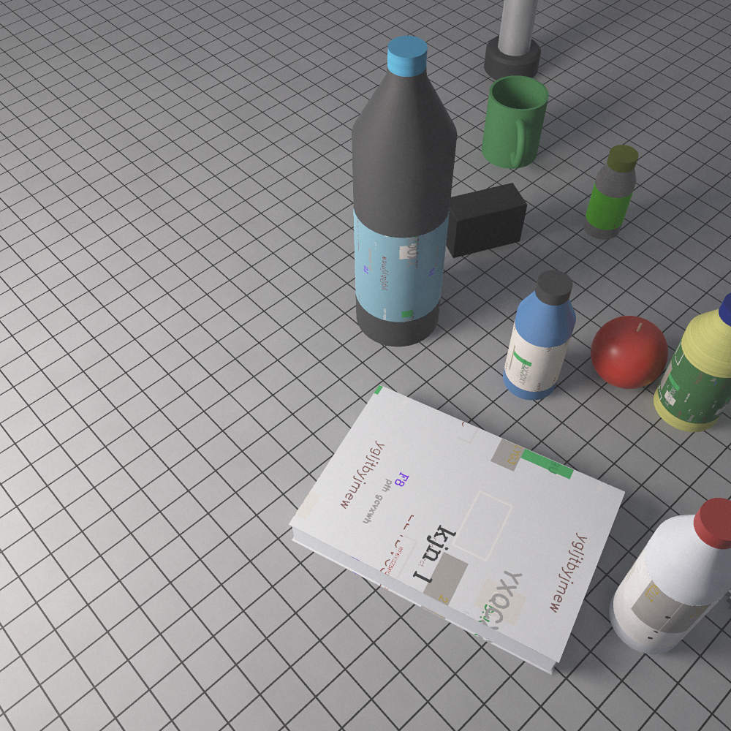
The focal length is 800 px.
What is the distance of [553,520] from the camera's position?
0.672m

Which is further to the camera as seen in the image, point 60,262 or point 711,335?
point 60,262

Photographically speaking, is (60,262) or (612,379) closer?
(612,379)

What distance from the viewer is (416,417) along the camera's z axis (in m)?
0.735

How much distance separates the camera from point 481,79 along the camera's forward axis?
1.106 metres

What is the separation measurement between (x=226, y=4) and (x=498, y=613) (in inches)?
39.85

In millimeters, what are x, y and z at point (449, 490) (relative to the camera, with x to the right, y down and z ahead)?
(72, 108, 689)

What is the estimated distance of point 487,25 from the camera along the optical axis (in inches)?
46.76

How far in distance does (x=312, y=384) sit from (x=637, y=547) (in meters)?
0.337

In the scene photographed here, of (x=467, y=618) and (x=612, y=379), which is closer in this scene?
(x=467, y=618)

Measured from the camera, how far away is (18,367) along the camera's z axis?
813mm

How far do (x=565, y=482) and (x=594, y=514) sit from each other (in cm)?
3.6

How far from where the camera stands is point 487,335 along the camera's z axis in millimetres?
833

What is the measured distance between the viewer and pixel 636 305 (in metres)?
0.857

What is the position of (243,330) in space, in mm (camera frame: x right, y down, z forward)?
(-128, -37, 840)

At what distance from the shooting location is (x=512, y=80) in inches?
38.12

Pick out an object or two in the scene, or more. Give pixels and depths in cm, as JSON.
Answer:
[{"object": "bottle", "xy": [675, 580], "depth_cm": 53.9}]

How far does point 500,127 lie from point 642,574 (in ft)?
1.889
